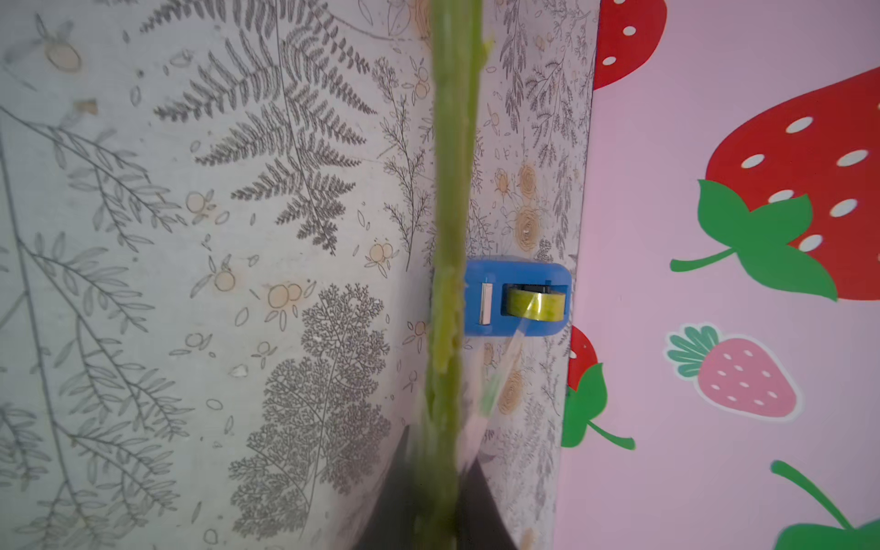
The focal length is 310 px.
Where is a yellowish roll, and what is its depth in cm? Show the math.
Pixel: (539, 306)
Edges: (506, 302), (564, 308)
Apparent span = √((564 − 506)² + (308 − 302)²) = 58 px
Real span ≈ 4.2 cm
Distance from the camera = focal length × real span / apparent span = 310 × 4.2 / 58 = 22.4 cm
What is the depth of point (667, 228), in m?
0.341
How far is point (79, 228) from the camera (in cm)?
11.3
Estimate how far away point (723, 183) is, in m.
0.308
